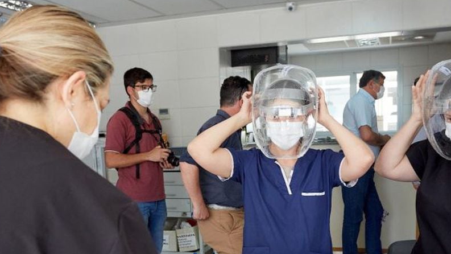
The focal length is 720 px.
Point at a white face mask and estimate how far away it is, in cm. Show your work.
Position in the image: (81, 137)
Opposite edges: (78, 158), (88, 82)
Span in pixels = sqrt((88 - 78)^2 + (158 - 82)^2) = 77 px
Real span ≈ 14.8 cm
Depth = focal length * real span / span in pixels = 720 * 14.8 / 77 = 138.4 cm
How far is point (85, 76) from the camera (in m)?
1.31
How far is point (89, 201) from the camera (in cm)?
120.9
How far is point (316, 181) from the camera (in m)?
2.35
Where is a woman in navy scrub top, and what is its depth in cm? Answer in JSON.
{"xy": [285, 195], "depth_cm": 235.0}
